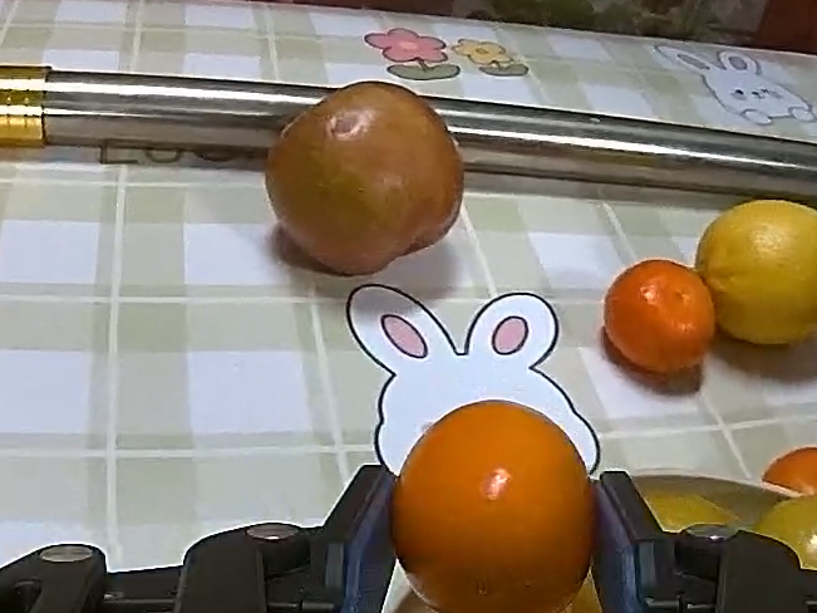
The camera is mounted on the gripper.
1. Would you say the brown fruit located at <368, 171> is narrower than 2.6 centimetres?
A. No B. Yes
A.
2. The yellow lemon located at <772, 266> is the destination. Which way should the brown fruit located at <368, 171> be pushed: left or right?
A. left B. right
B.
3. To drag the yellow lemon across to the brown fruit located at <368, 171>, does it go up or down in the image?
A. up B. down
A.
